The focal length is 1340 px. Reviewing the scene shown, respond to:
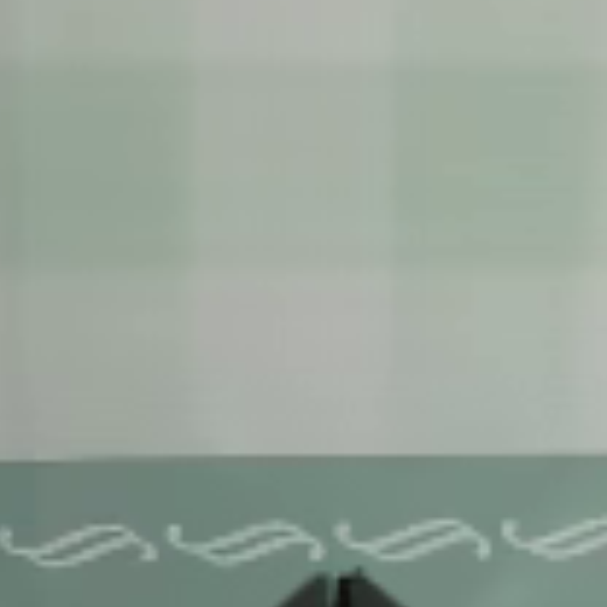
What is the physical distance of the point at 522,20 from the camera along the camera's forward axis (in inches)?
10.89

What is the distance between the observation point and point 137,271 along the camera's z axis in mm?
284

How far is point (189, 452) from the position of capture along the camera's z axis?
0.959 feet

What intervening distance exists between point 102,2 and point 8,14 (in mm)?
19

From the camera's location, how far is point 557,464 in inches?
11.68

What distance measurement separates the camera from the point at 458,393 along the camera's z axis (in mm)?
293

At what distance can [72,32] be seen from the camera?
0.891 ft

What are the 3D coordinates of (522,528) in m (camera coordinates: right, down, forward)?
(0.049, 0.051, 0.299)

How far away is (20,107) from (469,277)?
0.329 ft

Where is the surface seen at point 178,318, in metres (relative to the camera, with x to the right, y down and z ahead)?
(-0.027, 0.003, 0.286)

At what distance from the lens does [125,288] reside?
0.932 feet

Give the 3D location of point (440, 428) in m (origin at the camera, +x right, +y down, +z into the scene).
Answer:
(0.030, 0.028, 0.294)

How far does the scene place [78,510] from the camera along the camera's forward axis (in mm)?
293

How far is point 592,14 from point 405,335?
0.253 feet

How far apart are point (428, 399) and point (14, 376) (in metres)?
0.090

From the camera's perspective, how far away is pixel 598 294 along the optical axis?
11.40 inches

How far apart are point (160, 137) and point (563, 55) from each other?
0.279 ft

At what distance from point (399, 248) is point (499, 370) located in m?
0.035
